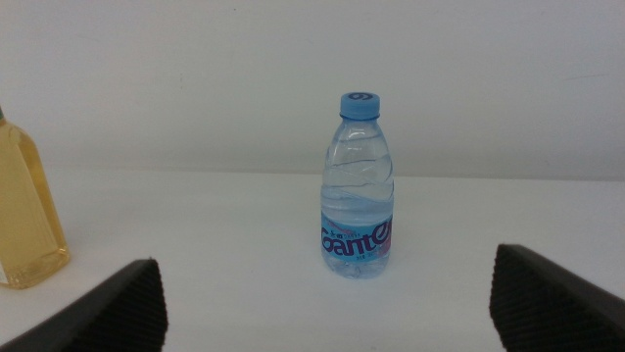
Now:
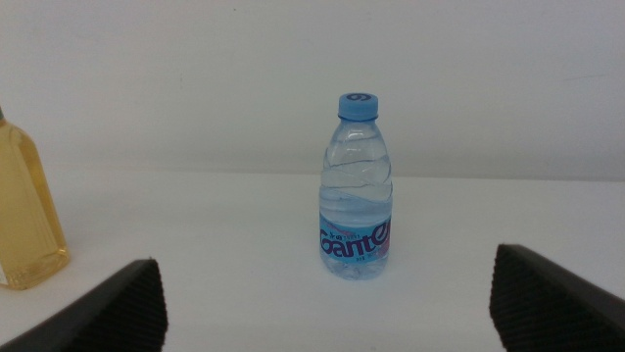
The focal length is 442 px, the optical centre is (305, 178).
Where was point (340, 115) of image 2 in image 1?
[342, 114]
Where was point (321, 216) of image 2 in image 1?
[323, 214]
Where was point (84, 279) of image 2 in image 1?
[85, 279]
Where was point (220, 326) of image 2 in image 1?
[221, 325]
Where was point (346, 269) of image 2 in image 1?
[347, 267]
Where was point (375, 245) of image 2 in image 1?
[376, 244]
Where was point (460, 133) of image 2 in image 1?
[461, 133]
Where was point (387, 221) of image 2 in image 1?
[388, 220]
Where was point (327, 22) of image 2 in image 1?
[328, 21]
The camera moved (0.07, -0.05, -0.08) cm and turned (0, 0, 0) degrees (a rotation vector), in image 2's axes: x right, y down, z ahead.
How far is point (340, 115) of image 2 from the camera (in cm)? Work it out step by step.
Same point in image 1: (342, 114)
Lens distortion: small
Corrected for the turn = (342, 114) rotated by (0, 0, 0) degrees = (342, 114)
Parallax in x = 342 - 340 = 2 px, too small to triangulate
Estimated depth: about 34.4 cm
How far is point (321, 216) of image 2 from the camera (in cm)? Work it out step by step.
Same point in image 1: (323, 214)
Lens distortion: small
Corrected for the turn = (323, 214) rotated by (0, 0, 0) degrees = (323, 214)
Parallax in x = 323 - 321 = 2 px, too small to triangulate
Estimated depth: about 37.8 cm
